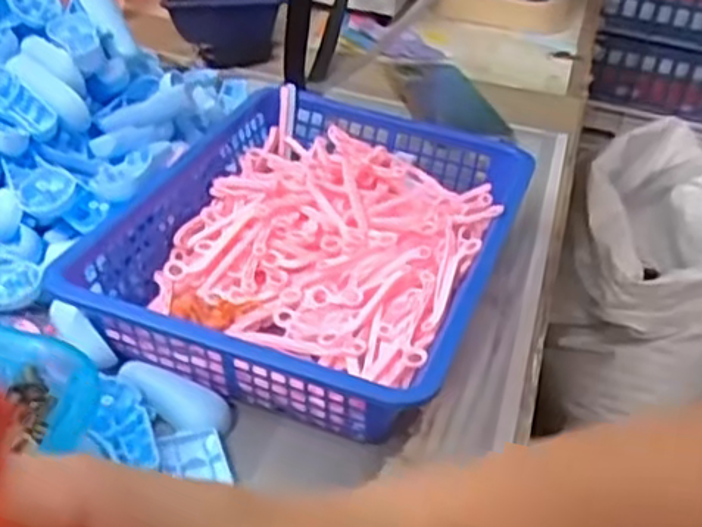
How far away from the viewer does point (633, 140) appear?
1244 millimetres

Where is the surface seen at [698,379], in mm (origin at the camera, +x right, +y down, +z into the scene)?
(508, 169, 1320)

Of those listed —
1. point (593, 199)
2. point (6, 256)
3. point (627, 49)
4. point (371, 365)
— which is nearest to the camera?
point (371, 365)

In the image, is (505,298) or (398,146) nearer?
(505,298)

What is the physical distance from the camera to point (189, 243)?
57.2cm

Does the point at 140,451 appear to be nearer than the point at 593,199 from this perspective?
Yes

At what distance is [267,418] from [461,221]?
184mm

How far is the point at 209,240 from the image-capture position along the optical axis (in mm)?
578

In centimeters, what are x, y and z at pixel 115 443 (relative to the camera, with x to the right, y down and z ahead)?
(-11.7, 9.0, 45.2)

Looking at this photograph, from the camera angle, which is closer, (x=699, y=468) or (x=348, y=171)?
(x=699, y=468)

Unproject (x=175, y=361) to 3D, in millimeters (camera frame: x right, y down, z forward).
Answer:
(-94, 52, 487)

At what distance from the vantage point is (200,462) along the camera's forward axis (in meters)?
0.452

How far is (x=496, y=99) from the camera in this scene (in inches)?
36.00

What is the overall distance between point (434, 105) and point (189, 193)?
368mm

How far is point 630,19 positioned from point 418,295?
1.126 meters

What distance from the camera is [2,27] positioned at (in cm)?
63.0

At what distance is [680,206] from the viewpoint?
1346 mm

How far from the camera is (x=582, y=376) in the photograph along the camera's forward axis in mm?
1324

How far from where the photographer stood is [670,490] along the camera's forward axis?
10.71 inches

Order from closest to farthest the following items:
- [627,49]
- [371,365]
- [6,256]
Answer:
[371,365]
[6,256]
[627,49]

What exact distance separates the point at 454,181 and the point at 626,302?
1.818 ft

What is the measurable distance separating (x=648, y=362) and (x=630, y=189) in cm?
25.8

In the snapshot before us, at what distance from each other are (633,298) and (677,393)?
278mm
